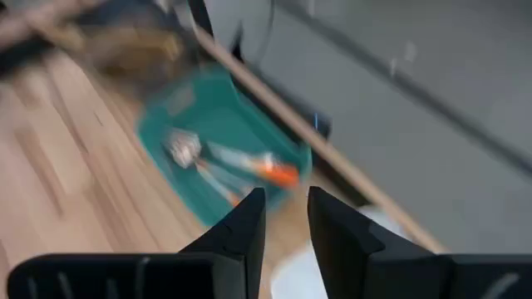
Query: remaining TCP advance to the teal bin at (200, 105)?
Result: 30.3 cm in the pointing direction.
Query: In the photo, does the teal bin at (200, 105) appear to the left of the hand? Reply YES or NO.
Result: YES
